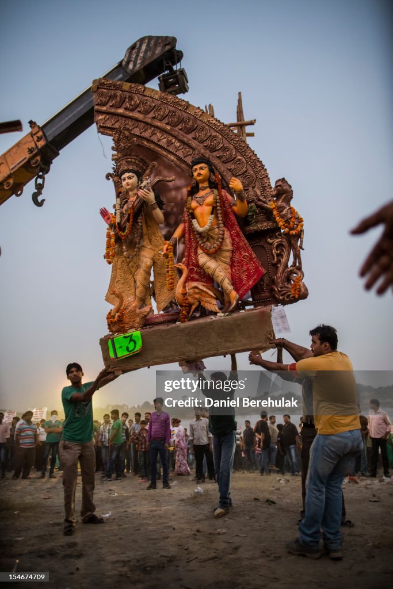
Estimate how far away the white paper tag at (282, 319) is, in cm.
518.0
